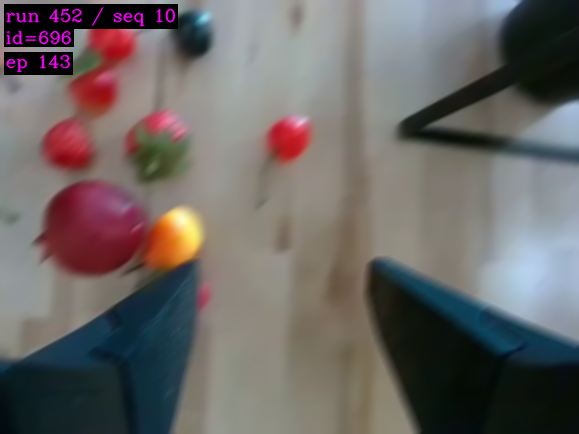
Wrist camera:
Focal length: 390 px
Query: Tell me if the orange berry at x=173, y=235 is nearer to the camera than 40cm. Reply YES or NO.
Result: YES
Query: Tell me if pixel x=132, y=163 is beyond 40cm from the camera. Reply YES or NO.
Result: NO
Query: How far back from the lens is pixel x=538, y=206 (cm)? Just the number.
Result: 30
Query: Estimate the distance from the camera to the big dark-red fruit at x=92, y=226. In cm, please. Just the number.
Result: 17
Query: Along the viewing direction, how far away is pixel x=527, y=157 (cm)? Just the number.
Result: 30
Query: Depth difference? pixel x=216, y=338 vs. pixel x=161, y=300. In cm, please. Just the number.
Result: 14
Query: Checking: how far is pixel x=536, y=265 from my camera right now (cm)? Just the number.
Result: 29
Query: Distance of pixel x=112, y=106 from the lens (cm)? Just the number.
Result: 22
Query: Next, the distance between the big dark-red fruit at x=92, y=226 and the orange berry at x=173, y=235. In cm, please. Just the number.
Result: 4
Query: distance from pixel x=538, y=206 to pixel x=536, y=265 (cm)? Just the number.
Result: 4
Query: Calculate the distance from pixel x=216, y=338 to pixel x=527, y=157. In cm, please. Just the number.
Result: 25
